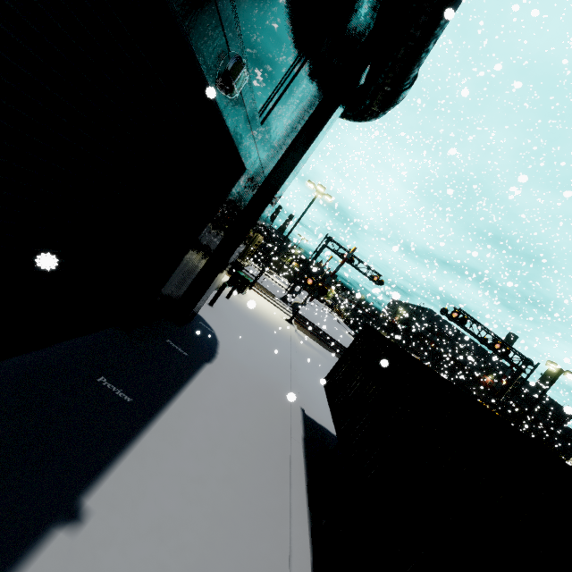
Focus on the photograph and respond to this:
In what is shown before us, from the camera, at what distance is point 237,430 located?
5801 mm

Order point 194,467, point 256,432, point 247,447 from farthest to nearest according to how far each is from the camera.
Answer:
point 256,432, point 247,447, point 194,467

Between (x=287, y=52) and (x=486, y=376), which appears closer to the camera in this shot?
(x=287, y=52)

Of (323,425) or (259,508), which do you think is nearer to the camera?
(259,508)

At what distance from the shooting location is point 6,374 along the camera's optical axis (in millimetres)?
3684

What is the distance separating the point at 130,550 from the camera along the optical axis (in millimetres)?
2887

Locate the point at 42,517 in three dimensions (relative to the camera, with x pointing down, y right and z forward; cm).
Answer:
(216, -228, 268)

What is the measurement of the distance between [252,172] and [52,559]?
6814mm

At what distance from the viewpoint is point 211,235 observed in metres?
7.17

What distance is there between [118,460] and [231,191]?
5267 mm

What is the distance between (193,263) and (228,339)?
3.71 metres

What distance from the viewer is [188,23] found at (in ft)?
8.73

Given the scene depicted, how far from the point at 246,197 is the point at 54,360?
5.43 meters

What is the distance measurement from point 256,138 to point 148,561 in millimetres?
6499

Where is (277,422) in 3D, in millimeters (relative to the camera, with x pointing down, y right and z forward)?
(3414, -213, 7164)

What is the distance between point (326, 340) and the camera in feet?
87.8

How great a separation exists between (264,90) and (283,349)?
35.5ft

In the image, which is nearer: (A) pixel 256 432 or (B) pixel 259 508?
(B) pixel 259 508

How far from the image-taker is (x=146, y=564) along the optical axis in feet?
9.47

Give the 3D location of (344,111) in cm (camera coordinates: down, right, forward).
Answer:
(-556, 186, 909)

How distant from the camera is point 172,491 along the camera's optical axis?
12.3 ft

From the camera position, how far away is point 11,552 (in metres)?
2.36

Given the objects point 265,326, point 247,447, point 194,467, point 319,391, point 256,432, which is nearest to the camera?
point 194,467
